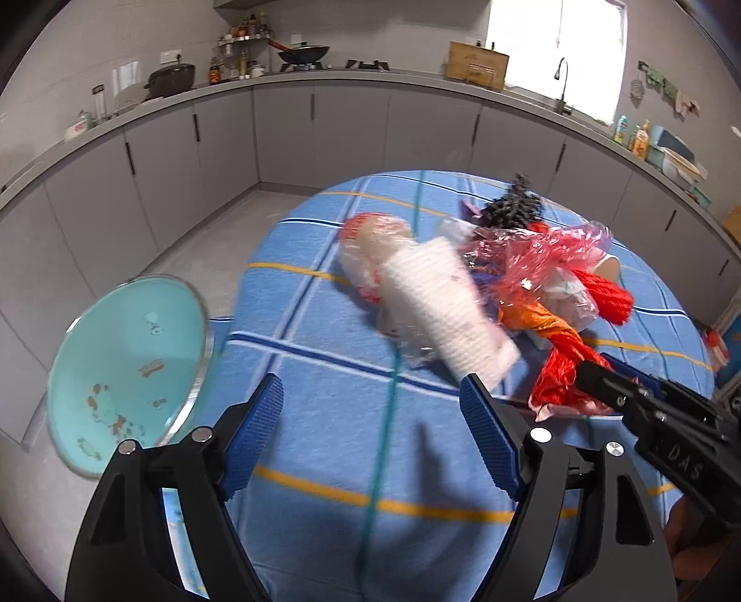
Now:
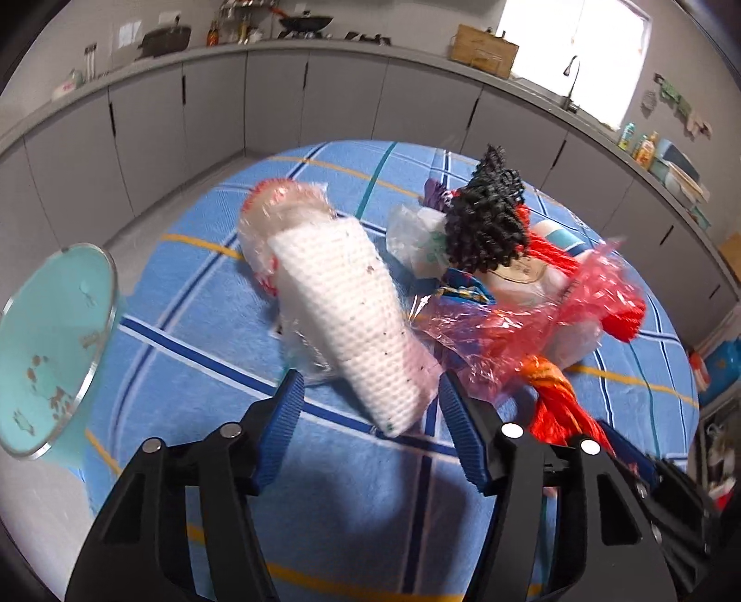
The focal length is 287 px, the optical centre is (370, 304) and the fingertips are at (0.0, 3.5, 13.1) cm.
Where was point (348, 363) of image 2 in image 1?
[442, 347]
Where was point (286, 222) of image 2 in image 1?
[387, 247]
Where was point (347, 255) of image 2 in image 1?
[437, 270]
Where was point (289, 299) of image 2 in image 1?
[397, 305]
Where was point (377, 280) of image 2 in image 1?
[460, 286]
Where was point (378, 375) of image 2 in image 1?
[464, 354]
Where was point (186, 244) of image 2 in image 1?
[279, 270]
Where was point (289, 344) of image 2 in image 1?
[402, 339]
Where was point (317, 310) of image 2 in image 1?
[419, 312]
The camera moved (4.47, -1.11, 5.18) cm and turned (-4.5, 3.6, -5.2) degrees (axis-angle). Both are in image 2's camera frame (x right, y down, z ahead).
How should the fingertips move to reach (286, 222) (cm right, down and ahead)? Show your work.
In image 1: (387, 247)
Lens distortion: small
With the camera's turn undone = (387, 247) rotated by (4.5, -3.6, 5.2) degrees = (375, 224)
Disparity in x = 375 − 286 = 89 px
Pixels from centre = 375 − 370 = 5 px
Depth = (focal length × move right − pixels from centre × move ahead) ÷ disparity = (287 × 4.47 − 5 × 5.18) ÷ 89 = (1282.89 − 25.9) ÷ 89 = 1256.99 ÷ 89 = 14.1 cm
Right of the camera ≈ -4.4 cm
Down from the camera ≈ -4.3 cm
Offset = (right, down, depth) − fingertips = (-4.4, -4.3, 14.1) − (0.0, 3.5, 13.1) = (-4.4, -7.8, 1.0) cm
Between the fingers? no
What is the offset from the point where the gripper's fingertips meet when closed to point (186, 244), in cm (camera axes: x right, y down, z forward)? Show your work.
In image 1: (279, 270)
Lens distortion: too large to triangulate
Depth ≈ 17.3 cm
Right of the camera ≈ -13.4 cm
Down from the camera ≈ -4.4 cm
Offset = (right, down, depth) − fingertips = (-13.4, -4.4, 17.3) − (0.0, 3.5, 13.1) = (-13.4, -7.9, 4.2) cm
Between the fingers? no
